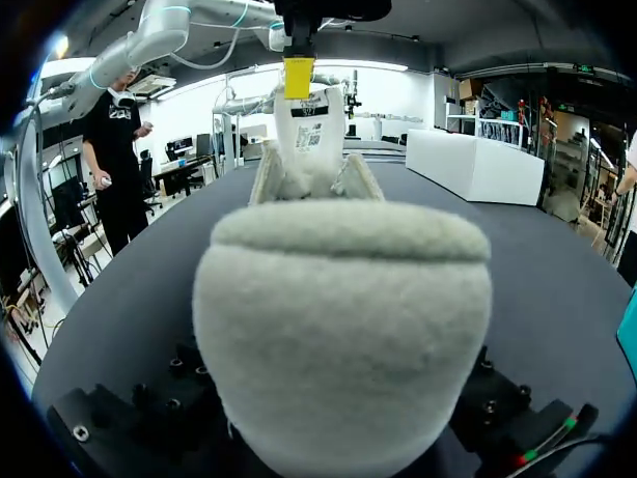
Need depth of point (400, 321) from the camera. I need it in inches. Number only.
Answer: 1.4
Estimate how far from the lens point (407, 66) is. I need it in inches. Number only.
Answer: 128.5
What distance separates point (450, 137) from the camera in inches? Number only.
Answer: 15.9
